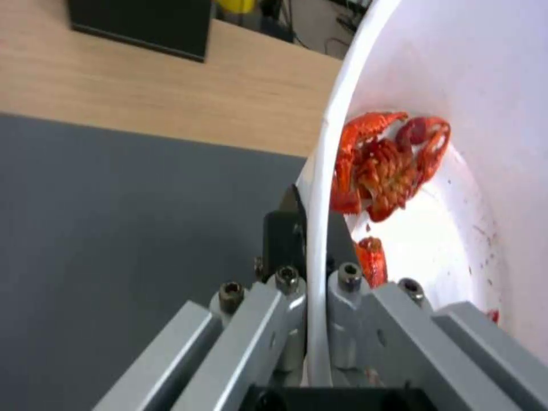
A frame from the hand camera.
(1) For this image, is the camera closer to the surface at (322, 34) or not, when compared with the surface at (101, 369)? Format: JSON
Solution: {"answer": false}
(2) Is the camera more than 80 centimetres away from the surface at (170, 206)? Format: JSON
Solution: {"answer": false}
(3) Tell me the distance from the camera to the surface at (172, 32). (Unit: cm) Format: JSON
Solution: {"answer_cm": 44.8}
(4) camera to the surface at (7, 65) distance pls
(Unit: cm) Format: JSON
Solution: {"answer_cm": 35.8}
